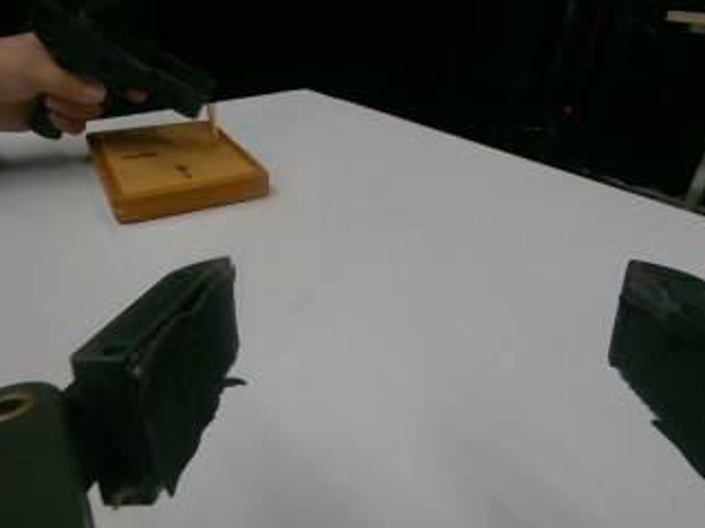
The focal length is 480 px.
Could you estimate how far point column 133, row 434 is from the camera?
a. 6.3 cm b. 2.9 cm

a

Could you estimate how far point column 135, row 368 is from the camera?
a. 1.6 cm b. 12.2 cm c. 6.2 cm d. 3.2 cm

c

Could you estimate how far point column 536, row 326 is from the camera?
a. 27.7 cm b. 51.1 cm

a

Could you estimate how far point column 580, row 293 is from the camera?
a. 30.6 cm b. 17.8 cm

a

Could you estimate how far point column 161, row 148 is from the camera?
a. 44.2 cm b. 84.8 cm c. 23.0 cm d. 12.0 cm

a

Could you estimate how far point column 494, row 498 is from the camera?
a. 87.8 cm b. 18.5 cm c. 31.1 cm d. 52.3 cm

b

